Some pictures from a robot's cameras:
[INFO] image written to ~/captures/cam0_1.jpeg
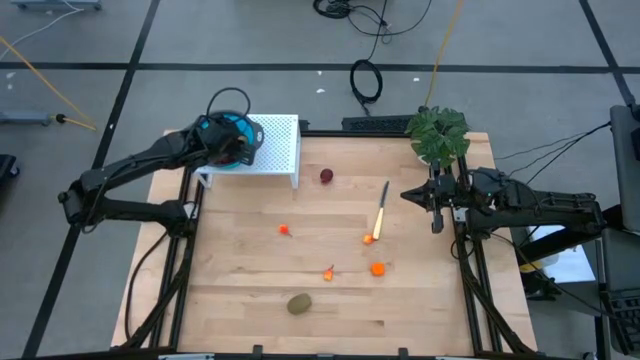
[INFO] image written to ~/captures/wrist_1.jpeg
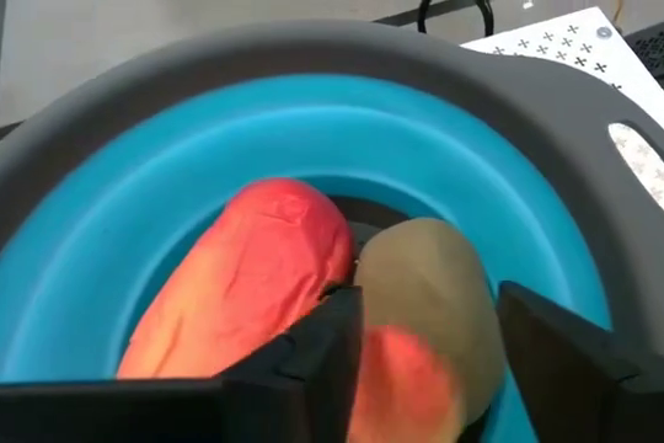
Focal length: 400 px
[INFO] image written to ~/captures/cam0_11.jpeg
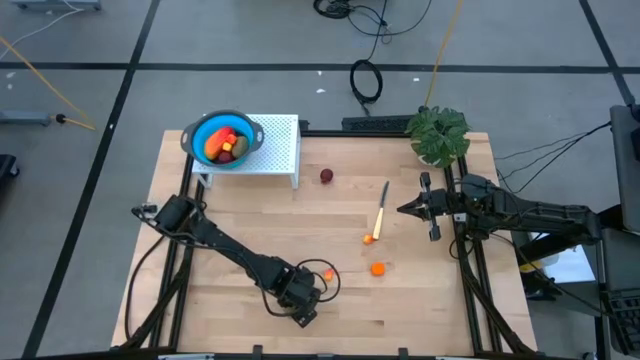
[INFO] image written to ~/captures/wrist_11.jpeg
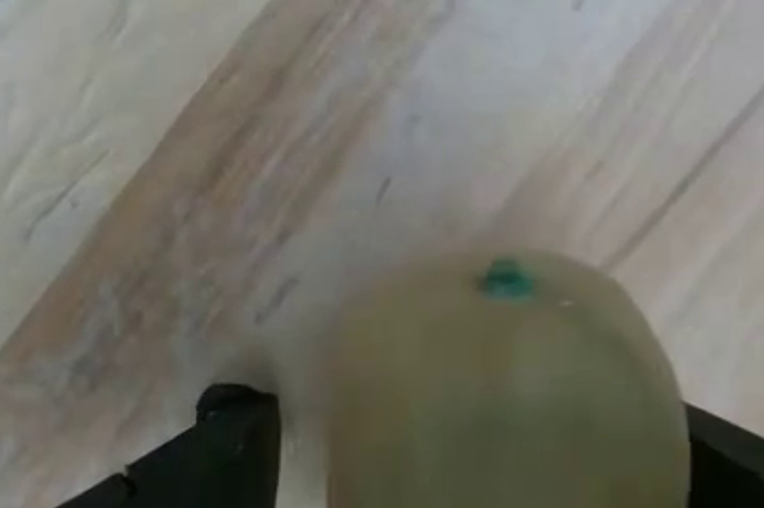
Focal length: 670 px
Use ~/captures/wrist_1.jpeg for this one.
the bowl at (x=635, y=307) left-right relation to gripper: Right.
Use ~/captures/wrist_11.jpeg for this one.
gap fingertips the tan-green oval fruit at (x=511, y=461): 3.6 cm.
